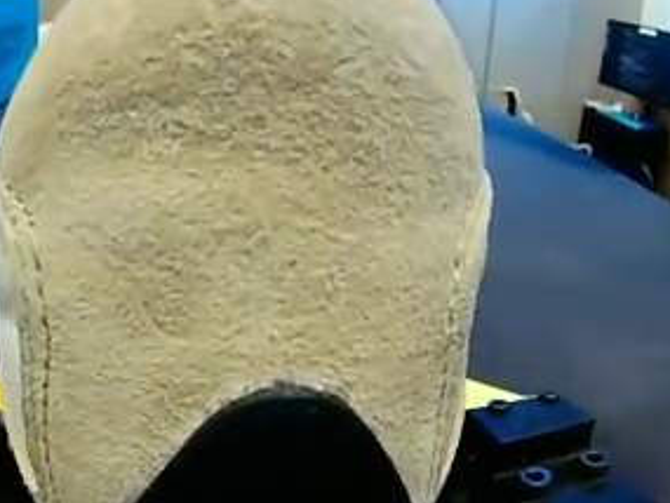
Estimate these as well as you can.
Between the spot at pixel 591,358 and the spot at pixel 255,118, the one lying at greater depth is the spot at pixel 591,358.
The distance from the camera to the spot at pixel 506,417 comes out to 0.084 m.
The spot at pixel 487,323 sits 0.216 m from the camera.
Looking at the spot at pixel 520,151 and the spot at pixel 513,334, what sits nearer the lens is the spot at pixel 513,334.
